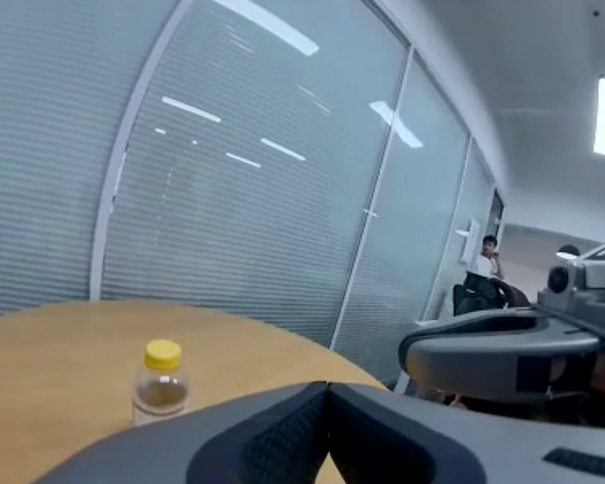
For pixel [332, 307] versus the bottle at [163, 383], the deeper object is pixel [332, 307].
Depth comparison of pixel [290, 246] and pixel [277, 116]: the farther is pixel [290, 246].
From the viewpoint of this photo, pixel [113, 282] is 67.0 cm away.
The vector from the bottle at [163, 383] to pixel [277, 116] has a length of 91.1 cm.
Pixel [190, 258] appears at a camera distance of 80.4 cm.
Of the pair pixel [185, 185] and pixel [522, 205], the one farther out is pixel [522, 205].
